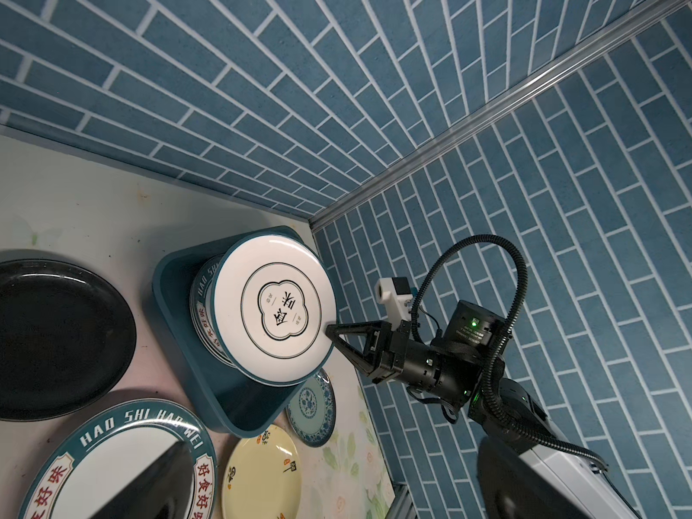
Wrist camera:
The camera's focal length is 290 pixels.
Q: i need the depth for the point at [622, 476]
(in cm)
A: Roughly 55.3 cm.
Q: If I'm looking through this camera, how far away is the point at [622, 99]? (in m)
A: Roughly 0.605 m.
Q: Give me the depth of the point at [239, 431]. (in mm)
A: Roughly 336 mm.
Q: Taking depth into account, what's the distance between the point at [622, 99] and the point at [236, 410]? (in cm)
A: Roughly 86.5 cm.
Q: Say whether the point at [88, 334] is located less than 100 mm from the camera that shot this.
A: No.
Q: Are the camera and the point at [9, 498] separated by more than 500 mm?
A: No.
